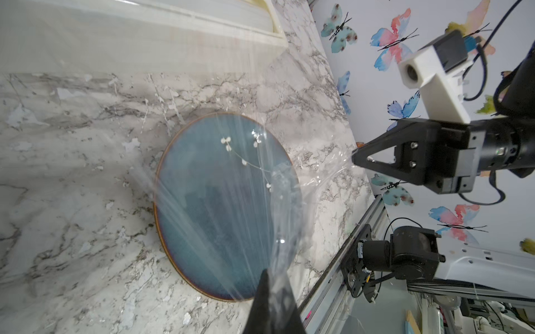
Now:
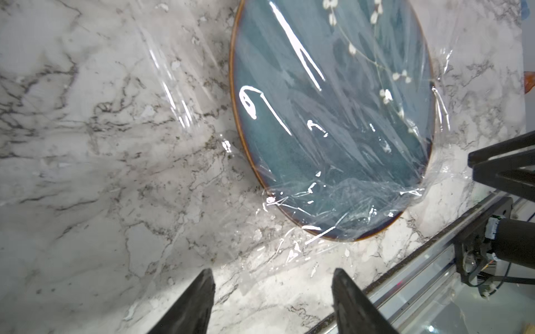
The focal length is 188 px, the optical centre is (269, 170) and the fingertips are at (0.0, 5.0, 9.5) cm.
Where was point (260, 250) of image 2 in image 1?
[190, 330]
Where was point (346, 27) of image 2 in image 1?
[238, 151]
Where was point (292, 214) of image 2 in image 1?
[214, 295]
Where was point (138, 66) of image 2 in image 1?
[77, 215]
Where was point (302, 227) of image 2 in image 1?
[224, 300]
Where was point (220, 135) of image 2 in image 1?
[149, 247]
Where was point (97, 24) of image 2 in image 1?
[42, 193]
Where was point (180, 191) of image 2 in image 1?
[114, 304]
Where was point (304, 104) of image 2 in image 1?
[212, 209]
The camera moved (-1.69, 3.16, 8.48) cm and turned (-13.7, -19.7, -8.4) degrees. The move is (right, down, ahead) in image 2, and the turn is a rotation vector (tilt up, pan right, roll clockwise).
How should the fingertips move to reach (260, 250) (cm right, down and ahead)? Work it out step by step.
Match in image 1: (190, 330)
Lens distortion: small
With the camera's turn undone = (190, 330) rotated by (13.7, 19.7, 8.4) degrees = (250, 250)
Shift in x = 250 - 260 = -10 px
Pixels from centre = 250 - 269 = -19 px
Depth = (focal length * move right - pixels from centre * move ahead) / shift = (188 * (-1.69) - (-19) * 8.48) / (-10) = (-317.72 - (-161.12)) / (-10) = -156.6 / (-10) = 15.7 cm
Right of the camera ~ -0.8 cm
Down from the camera ~ 6.3 cm
Offset = (right, down, depth) - fingertips = (-0.8, 6.3, 15.7) - (0.0, 5.0, 9.5) = (-0.8, 1.3, 6.2) cm
Would closing now pinch that exact spot? no
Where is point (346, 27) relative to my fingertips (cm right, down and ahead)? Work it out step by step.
Match in image 1: (238, 151)
Lens distortion: small, but non-square pixels can throw off triangulation
Depth by eye ~ 15.4 cm
Right of the camera ~ 6.3 cm
Down from the camera ~ -11.0 cm
Offset = (right, down, depth) - fingertips = (6.3, -11.0, 15.4) - (0.0, 5.0, 9.5) = (6.3, -16.0, 5.9) cm
Would closing now pinch that exact spot? no
